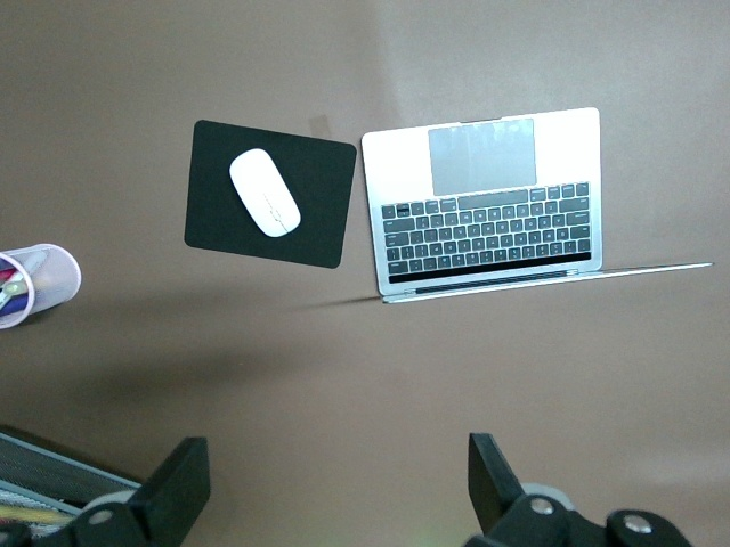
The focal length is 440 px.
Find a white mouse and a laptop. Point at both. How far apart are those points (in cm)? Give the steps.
White mouse: pixel (257, 179), depth ≈ 54.4 cm
Laptop: pixel (485, 205), depth ≈ 57.2 cm
Gap across the image ≈ 29.0 cm
Depth gap = 57.2 - 54.4 = 2.8 cm
Straight-line distance = √(gap across the image² + depth gap²) = √(29.0² + 2.8²) = 29.1 cm
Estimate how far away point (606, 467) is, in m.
0.649
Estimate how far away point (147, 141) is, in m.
0.555
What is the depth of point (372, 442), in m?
0.635
